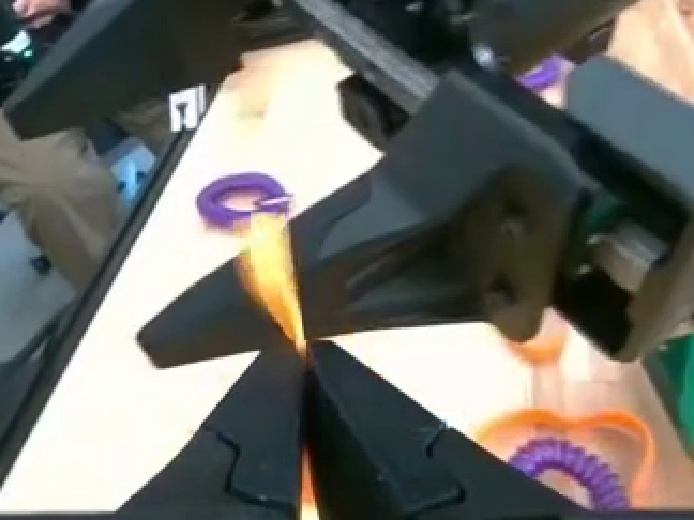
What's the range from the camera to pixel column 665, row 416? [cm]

About 24.6 centimetres.

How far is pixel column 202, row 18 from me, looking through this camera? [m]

About 0.192 metres.

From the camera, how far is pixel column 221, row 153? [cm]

About 45.3 centimetres.

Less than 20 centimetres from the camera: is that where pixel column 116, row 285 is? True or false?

False.

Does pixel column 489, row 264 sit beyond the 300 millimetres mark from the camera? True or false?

False.

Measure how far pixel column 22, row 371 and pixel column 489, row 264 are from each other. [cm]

About 27.6 centimetres.

